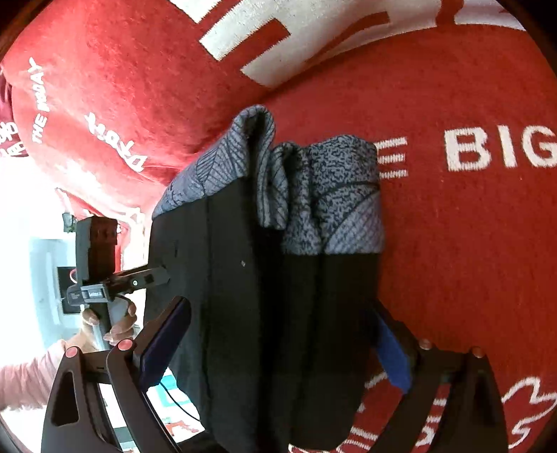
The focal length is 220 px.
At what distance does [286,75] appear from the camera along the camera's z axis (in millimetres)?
156

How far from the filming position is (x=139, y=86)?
0.148 metres

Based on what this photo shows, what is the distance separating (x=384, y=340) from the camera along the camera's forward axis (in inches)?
2.96

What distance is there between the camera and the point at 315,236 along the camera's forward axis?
3.86 inches

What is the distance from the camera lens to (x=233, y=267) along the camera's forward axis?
0.345ft

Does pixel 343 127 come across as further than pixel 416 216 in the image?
Yes

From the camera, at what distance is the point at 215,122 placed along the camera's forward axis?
21.5 cm

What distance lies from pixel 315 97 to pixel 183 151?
207mm

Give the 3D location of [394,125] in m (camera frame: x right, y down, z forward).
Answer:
(0.065, -0.057, 0.100)

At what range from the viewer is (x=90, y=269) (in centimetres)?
17.8

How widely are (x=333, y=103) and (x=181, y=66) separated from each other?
5.08 inches

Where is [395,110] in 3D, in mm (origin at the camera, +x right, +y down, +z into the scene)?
(67, -67, 99)

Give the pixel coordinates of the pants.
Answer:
(265, 316)

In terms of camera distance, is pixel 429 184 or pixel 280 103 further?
pixel 280 103

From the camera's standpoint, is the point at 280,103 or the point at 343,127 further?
the point at 280,103

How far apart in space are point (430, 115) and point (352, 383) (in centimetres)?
14.5

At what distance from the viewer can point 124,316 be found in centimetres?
20.8

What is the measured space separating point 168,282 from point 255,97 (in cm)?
19.4
